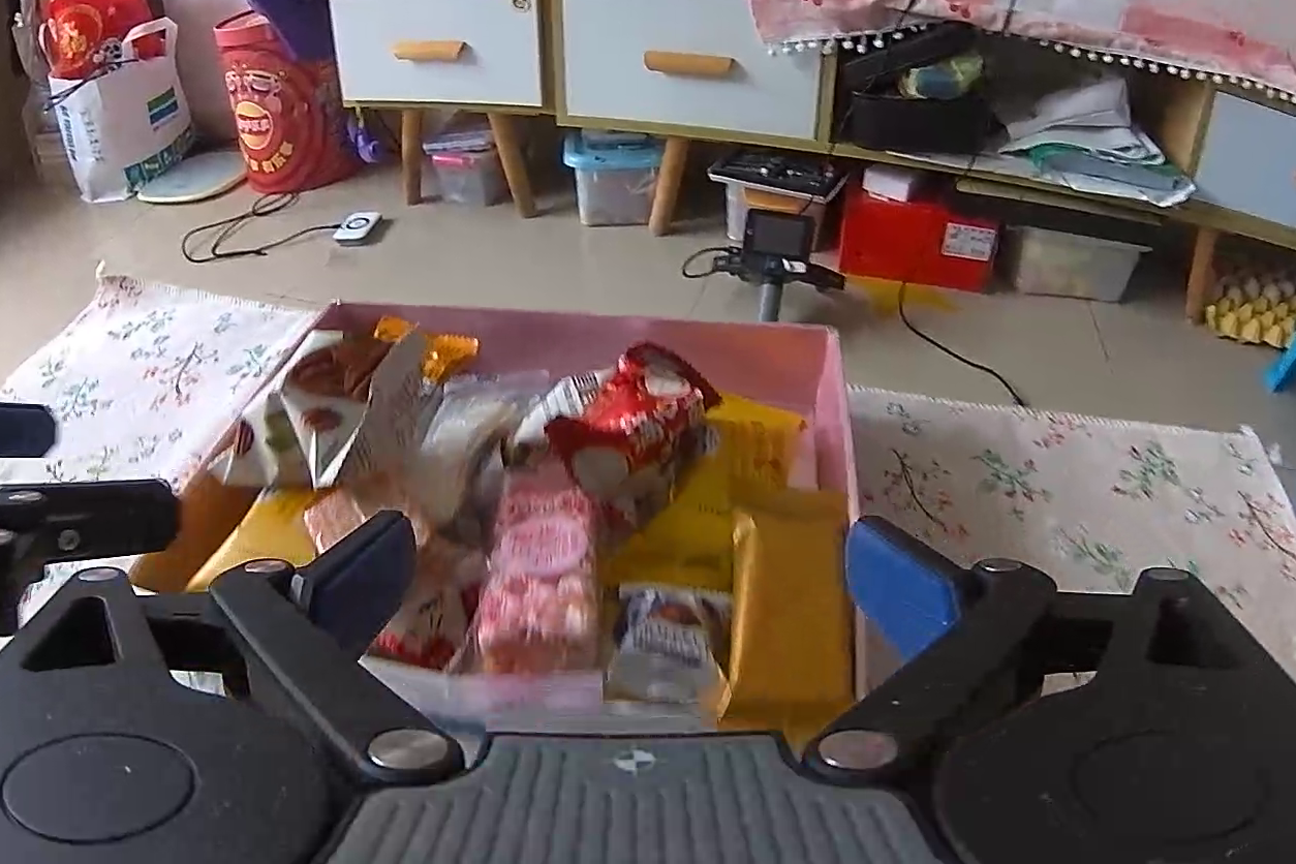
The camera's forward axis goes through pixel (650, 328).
Provide the 3D position vector of the red snack packet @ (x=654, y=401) in the camera's frame, axes x right, y down, z forward, in centimetres. 0.5, 2.0, 26.2
